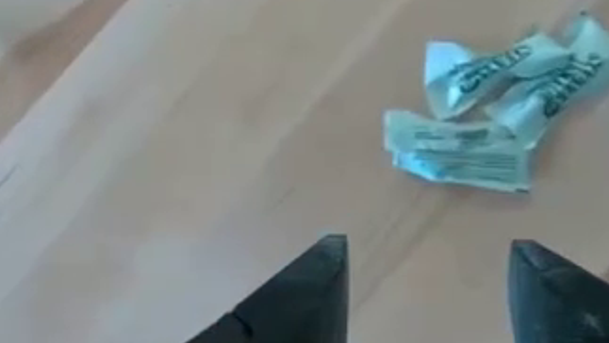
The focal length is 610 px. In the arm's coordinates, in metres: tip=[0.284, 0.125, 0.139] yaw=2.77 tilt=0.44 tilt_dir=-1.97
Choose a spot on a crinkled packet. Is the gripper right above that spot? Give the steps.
Crinkled packet: at (462, 76)
Going straight down, the gripper lands at: (404, 245)
Gap right in the image ≈ 0.025 m
Gap up in the image ≈ 0.069 m
Image right, in the arm's axes = (cos(yaw), sin(yaw)) = (cos(2.77), sin(2.77)) = (-0.932, 0.363)
Image up, in the arm's axes = (-sin(yaw), cos(yaw)) = (-0.363, -0.932)
Move = gap right × image right + gap up × image up = 0.025 × (-0.932, 0.363) + 0.069 × (-0.363, -0.932) = (-0.048, -0.055) m
New position = tip + move = (0.284, 0.125) + (-0.048, -0.055) = (0.236, 0.070) m
Distance to move = √((-0.048)² + (-0.055)²) = 0.073 m
Lined up (within 0.02 m)? 0.073 ≥ 0.02, so no
